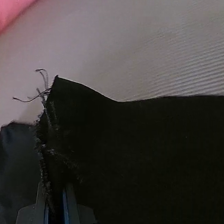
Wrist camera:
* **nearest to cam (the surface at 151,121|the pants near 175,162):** pants near 175,162
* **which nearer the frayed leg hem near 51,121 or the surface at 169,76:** frayed leg hem near 51,121
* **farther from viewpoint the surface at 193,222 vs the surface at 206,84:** surface at 206,84
